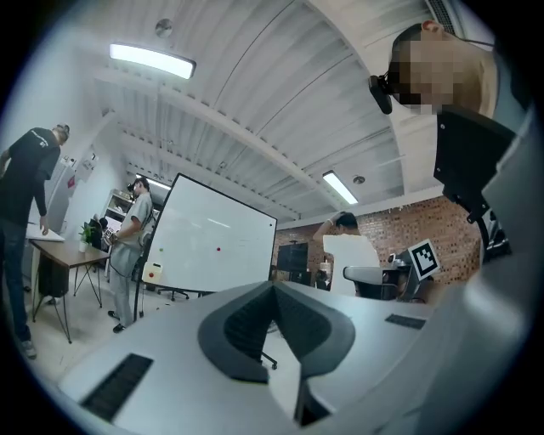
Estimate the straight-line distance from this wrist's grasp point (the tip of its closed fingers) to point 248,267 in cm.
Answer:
133.4

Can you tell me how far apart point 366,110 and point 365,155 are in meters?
0.862

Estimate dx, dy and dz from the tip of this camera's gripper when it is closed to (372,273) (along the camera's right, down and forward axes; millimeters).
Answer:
(180, 55, 84)

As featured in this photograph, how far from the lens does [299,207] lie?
4.384 meters

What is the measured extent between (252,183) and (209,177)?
1.127 m

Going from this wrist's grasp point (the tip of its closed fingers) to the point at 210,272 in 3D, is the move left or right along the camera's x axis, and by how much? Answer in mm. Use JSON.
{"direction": "left", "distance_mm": 565}

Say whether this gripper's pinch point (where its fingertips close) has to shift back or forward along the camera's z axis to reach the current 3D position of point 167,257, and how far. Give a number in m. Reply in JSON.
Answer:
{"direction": "forward", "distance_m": 0.704}

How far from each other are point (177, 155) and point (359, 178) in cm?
390.5

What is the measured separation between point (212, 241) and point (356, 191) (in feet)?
11.323

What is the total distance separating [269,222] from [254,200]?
228.0 cm

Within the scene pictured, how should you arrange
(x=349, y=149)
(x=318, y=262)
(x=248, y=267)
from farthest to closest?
(x=318, y=262) > (x=349, y=149) > (x=248, y=267)

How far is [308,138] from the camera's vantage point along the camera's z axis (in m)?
1.857

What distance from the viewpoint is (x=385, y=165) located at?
77.31 inches

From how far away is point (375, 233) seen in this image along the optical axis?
8.668ft

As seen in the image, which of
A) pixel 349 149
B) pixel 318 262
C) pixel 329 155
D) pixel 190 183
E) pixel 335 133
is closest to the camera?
pixel 190 183

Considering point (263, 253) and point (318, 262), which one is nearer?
point (263, 253)

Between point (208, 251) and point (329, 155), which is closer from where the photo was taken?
point (208, 251)

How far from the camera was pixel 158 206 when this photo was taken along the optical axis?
3898mm

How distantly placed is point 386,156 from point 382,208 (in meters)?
1.443

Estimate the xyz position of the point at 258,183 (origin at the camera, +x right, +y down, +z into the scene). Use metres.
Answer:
(-0.364, -0.864, 3.309)

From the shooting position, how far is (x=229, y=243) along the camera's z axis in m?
1.215

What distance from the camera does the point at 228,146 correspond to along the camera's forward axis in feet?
7.283

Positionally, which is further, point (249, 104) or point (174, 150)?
point (174, 150)

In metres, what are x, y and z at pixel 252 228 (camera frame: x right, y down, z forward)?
(-0.226, 0.151, 1.450)

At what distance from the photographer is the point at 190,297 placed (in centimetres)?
233.1

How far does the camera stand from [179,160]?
2.522 metres

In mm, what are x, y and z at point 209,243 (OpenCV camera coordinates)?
(-571, 251, 1080)
